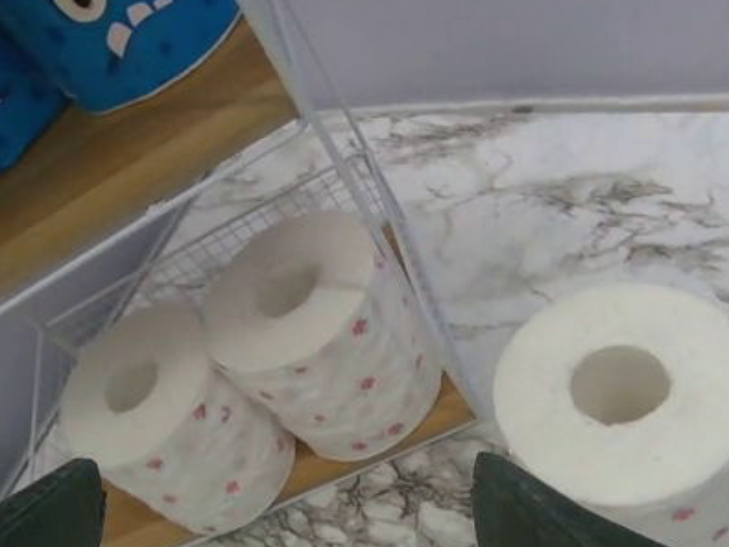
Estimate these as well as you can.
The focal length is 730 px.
the blue roll at (117, 13) fingertip range - 24.0 centimetres.
the white roll at (170, 431) approach depth from the jaw tips - 15.5 centimetres.
lateral move to align with the white roll at (170, 431) - 7.1 centimetres left.
